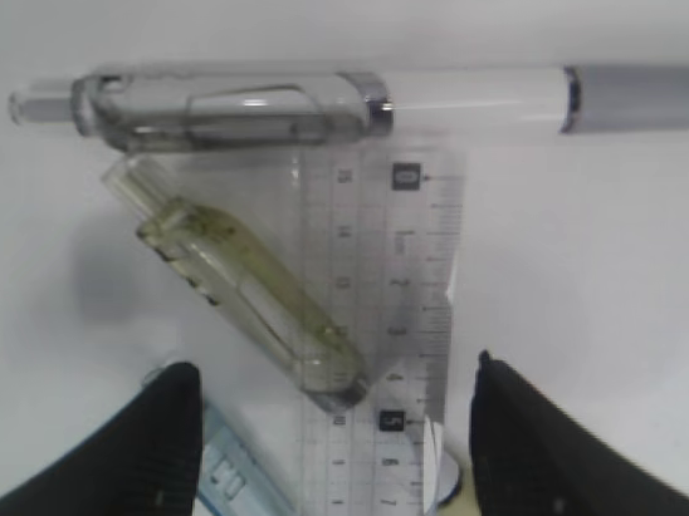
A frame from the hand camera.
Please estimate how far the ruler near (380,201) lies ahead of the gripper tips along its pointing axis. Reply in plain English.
The ruler near (380,201) lies ahead of the gripper tips, along the gripper axis, by 1.1cm.
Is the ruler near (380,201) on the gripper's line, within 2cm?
nope
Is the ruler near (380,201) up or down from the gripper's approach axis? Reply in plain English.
For pointing at the ruler near (380,201), the required vertical shift in the gripper frame is up.
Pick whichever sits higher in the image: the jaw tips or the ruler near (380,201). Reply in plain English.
The ruler near (380,201) is higher in the image.
